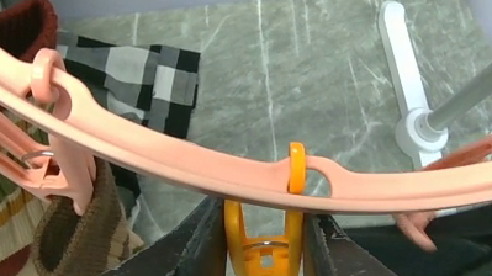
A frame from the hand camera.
1. Are my fingertips within 3.4 centimetres of the orange clip at column 252, row 254? Return JSON.
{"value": true}
2. Is the pink clip at column 30, row 170 rightward of where the gripper currently is? Return JSON.
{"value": false}
3. Please report the distance between the lens and the pink clip at column 30, row 170. Report lengths in centimetres. Return JSON.
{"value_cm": 13.4}
